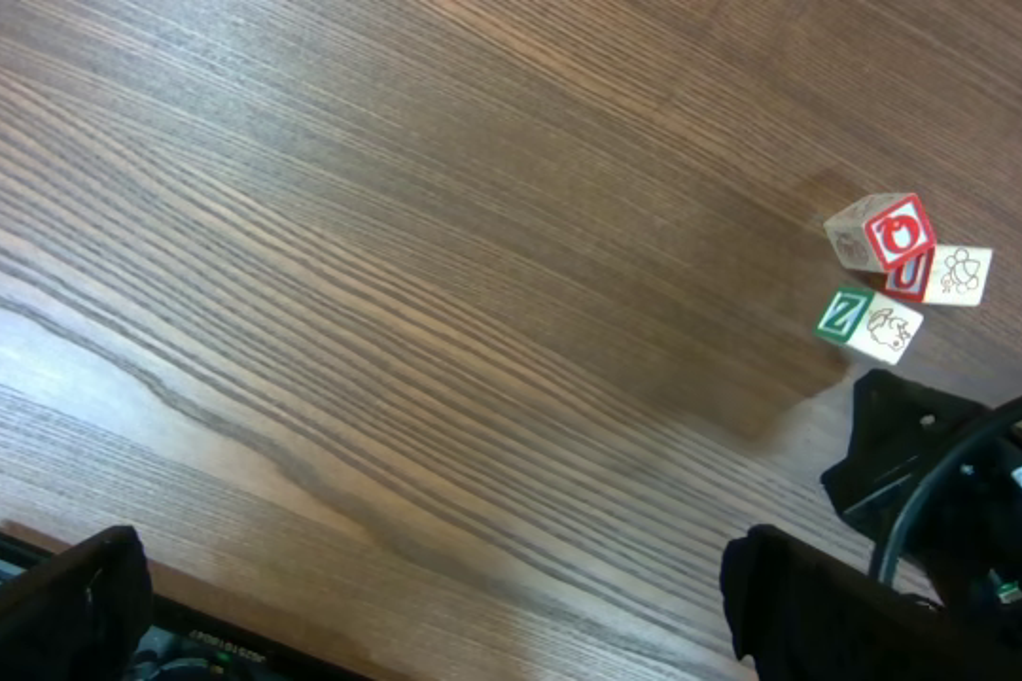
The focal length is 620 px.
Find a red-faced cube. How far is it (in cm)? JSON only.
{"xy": [881, 233], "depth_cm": 30.1}
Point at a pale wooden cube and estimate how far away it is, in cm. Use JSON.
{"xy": [867, 322], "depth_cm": 30.9}
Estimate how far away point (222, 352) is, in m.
0.329
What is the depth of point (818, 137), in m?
0.319
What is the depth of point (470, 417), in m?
0.342
